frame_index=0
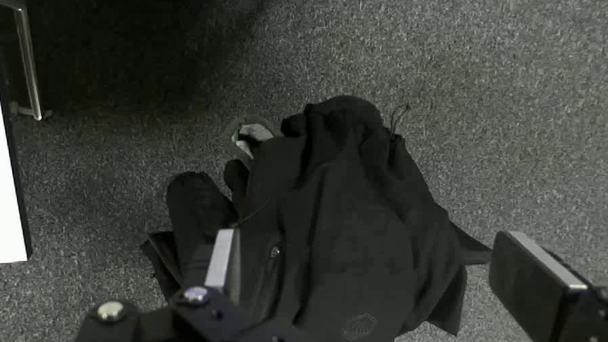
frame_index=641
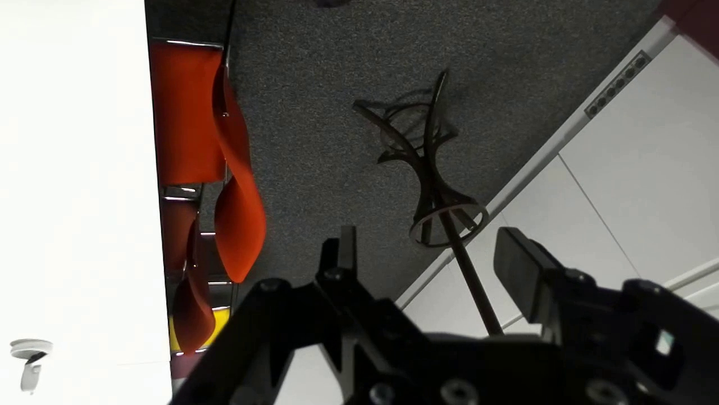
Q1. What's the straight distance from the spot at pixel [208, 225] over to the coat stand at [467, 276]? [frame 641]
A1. about 1.40 metres

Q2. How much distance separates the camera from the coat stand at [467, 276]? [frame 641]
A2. about 1.21 metres

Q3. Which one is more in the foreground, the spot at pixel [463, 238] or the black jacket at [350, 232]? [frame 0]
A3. the black jacket at [350, 232]

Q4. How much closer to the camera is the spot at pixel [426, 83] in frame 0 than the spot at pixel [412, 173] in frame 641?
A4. 0.48 metres

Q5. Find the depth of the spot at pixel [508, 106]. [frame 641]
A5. about 1.70 metres

